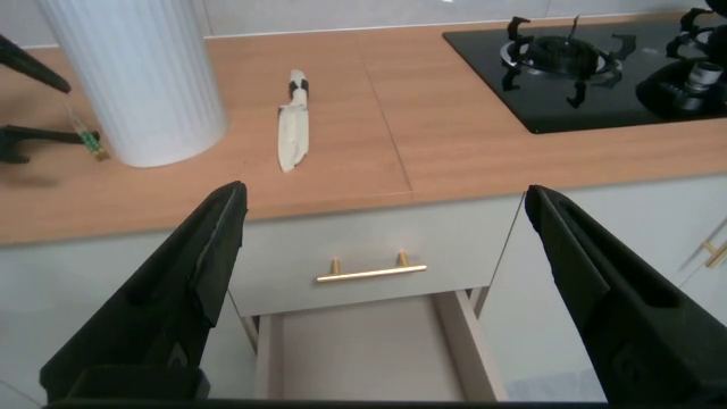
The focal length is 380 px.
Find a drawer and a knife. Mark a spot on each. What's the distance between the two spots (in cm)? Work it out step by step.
Drawer: pixel (392, 350), depth ≈ 58.4 cm
Knife: pixel (293, 111), depth ≈ 45.7 cm
Offset in the image plane ≈ 36.6 cm
Depth offset = 58.4 − 45.7 = 12.7 cm
Total distance = √(offset in the image plane² + depth offset²) = √(36.6² + 12.7²) = 38.7 cm
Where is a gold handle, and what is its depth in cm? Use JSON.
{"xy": [404, 267], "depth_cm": 42.5}
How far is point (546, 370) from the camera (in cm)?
74.5
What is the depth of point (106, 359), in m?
0.066
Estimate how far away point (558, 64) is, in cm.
54.5
